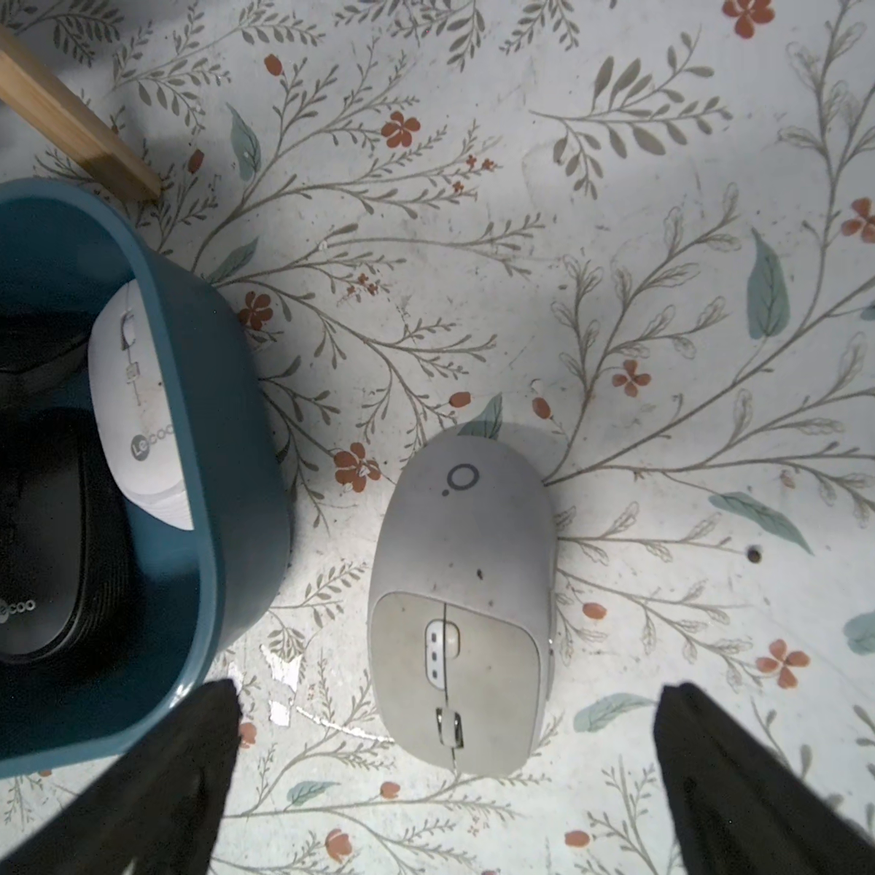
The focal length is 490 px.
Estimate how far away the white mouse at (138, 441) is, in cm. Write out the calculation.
Real size ≈ 8.6 cm
Edge pixels: (107, 302), (156, 518)
Size in the image = √((156 − 107)² + (518 − 302)²) = 221 px
Depth = focal length × real size / size in the image = 490 × 8.6 / 221 = 19.1 cm
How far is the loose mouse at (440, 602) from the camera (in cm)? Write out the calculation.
Real size ≈ 6.0 cm
Edge pixels: (368, 601), (553, 606)
Size in the image = √((553 − 368)² + (606 − 601)²) = 185 px
Depth = focal length × real size / size in the image = 490 × 6.0 / 185 = 15.9 cm
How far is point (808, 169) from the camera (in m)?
0.167
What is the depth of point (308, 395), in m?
0.203
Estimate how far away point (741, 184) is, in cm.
17.1
